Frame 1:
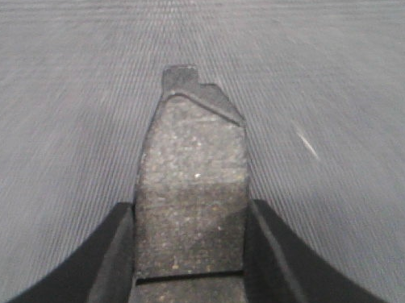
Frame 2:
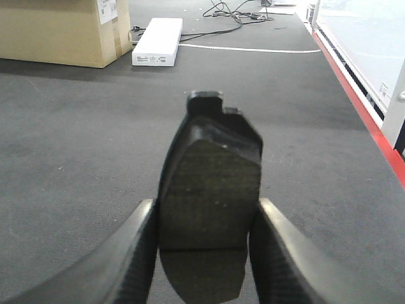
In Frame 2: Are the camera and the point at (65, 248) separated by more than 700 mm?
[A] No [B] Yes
A
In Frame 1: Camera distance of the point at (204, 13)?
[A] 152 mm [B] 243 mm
A
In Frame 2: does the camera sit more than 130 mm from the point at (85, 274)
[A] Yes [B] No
B
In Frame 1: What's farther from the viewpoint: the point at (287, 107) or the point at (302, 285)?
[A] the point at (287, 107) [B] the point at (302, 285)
A
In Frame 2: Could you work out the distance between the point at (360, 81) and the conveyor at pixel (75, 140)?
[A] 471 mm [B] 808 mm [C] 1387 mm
B
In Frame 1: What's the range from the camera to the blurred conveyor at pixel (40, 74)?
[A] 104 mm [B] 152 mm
B
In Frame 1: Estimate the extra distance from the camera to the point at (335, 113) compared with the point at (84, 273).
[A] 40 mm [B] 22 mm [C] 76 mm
C
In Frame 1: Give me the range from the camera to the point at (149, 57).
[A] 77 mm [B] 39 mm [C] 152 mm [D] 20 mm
C
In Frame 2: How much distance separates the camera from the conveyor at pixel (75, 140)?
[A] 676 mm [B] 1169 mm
A
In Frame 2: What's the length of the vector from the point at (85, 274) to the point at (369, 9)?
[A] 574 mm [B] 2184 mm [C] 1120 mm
C
